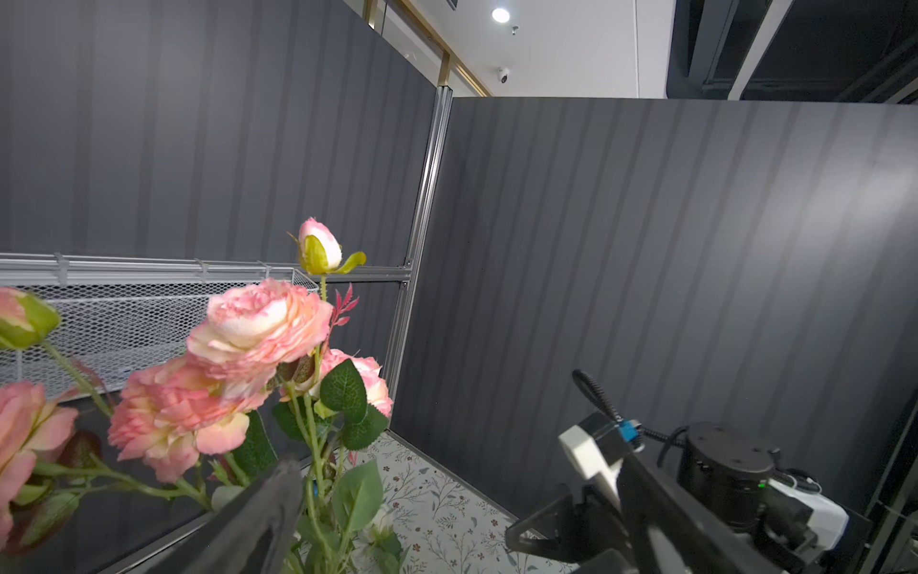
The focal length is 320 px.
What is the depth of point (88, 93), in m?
0.38
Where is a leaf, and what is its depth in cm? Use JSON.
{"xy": [358, 489], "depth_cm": 22.1}
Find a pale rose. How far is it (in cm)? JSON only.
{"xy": [266, 324], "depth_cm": 17.5}
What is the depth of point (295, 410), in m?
0.21
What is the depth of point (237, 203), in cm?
54.2
